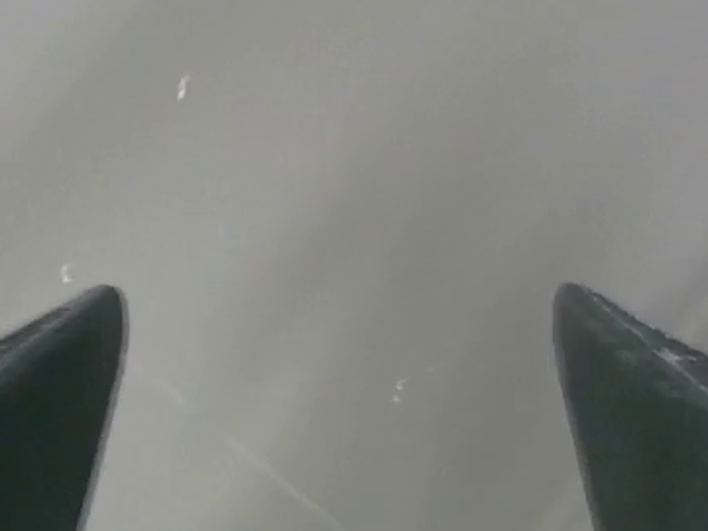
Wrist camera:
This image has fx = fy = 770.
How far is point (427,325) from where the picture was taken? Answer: About 13.1 in.
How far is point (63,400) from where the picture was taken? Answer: About 4.7 in.
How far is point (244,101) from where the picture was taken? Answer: About 14.6 in.
